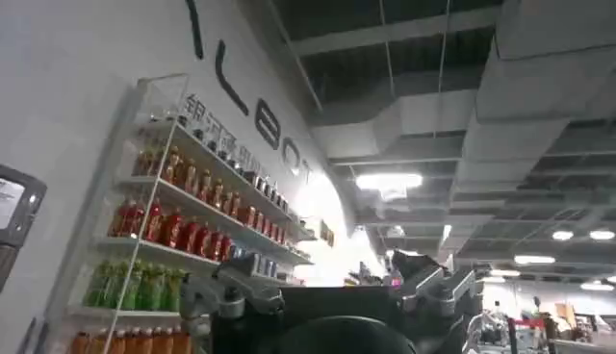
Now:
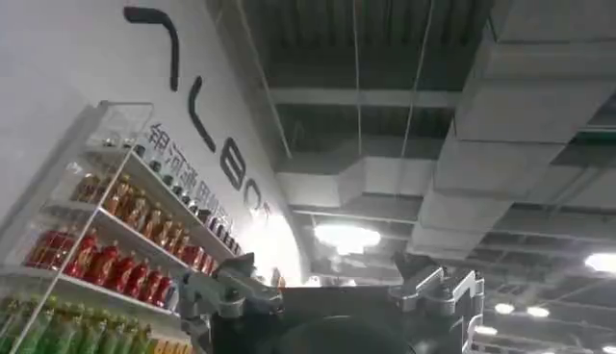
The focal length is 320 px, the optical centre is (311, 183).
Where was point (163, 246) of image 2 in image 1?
[219, 209]
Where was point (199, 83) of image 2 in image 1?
[223, 47]
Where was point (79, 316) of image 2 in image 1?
[162, 274]
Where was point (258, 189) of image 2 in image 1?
[295, 146]
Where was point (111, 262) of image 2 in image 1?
[177, 226]
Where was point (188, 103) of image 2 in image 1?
[215, 69]
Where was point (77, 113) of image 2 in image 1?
[120, 94]
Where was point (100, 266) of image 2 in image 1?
[170, 231]
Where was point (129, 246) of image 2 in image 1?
[190, 211]
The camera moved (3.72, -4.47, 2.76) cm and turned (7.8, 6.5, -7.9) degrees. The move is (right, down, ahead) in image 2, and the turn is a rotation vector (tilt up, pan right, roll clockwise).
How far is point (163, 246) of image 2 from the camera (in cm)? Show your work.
In image 1: (219, 209)
Lens distortion: small
With the camera's turn undone = (219, 209) rotated by (-7.8, -6.5, 7.9) degrees = (170, 239)
Disparity in x = 170 − 163 = 7 px, too small to triangulate
Depth ≈ 200.6 cm
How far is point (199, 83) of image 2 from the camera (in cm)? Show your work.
In image 1: (223, 47)
Lens distortion: small
With the camera's turn undone = (223, 47) rotated by (-7.8, -6.5, 7.9) degrees = (205, 79)
Disparity in x = 205 − 199 = 6 px, too small to triangulate
Depth ≈ 283.9 cm
